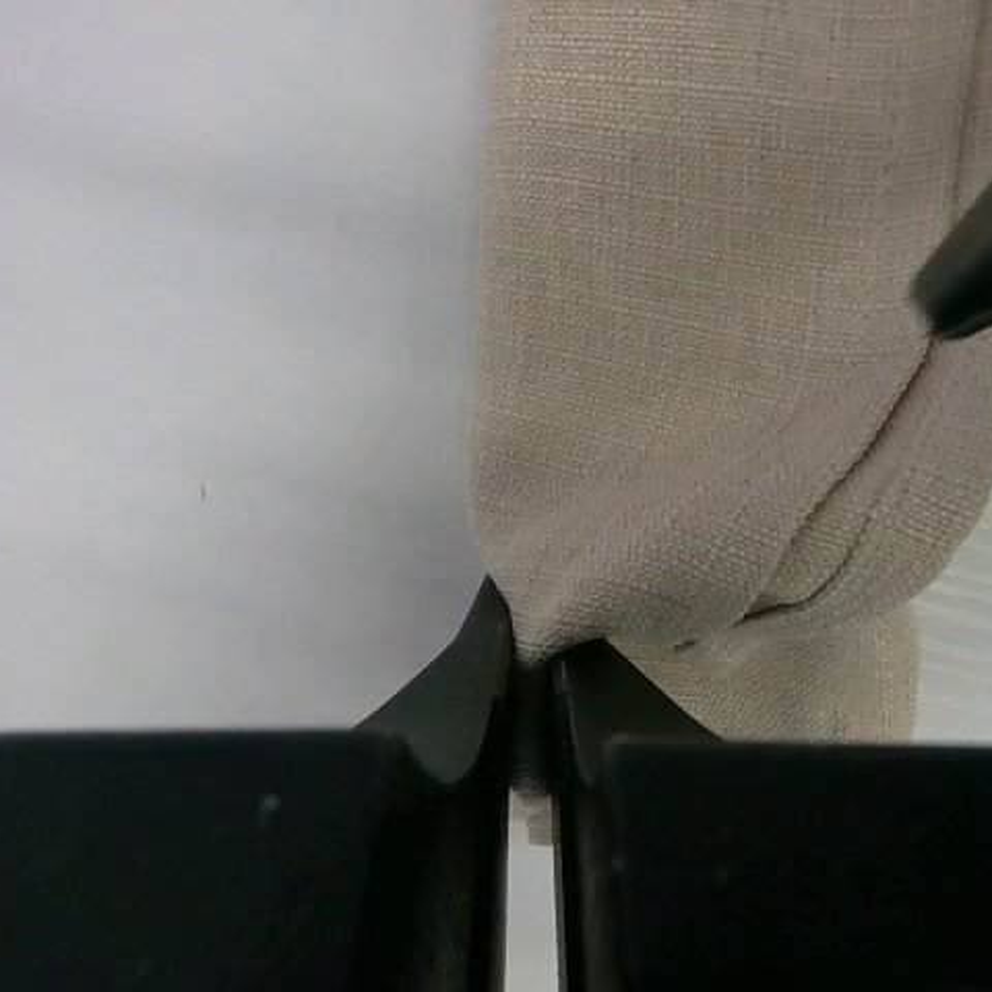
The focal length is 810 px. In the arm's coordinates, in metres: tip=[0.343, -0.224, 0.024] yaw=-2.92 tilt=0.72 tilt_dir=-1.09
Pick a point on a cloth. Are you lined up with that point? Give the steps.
Cloth: at (711, 352)
Going straight down, the gripper lands at: (542, 582)
Gap right in the picture ≈ 0.031 m
Gap up in the picture ≈ 0.045 m
Picture right, in the arm's axes = (cos(yaw), sin(yaw)) = (cos(-2.92), sin(-2.92)) = (-0.976, -0.220)
Picture up, in the arm's axes = (-sin(yaw), cos(yaw)) = (0.220, -0.976)
Move = gap right × picture right + gap up × picture up = 0.031 × (-0.976, -0.220) + 0.045 × (0.220, -0.976) = (-0.020, -0.051) m
Target = tip + move = (0.343, -0.224) + (-0.020, -0.051) = (0.323, -0.275) m
Length of the move = √((-0.020)² + (-0.051)²) = 0.055 m
Lined up (within 0.02 m)? 0.055 ≥ 0.02, so no
